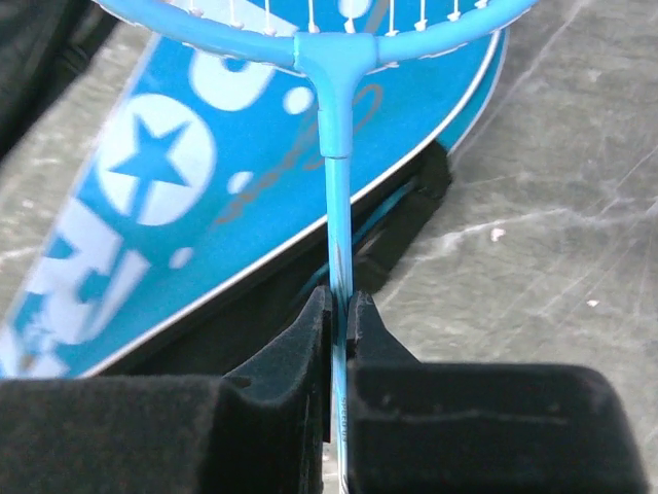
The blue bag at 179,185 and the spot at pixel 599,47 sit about 308 mm from each other.
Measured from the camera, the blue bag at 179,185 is 342 mm away.
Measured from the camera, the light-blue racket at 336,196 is 126 mm away.
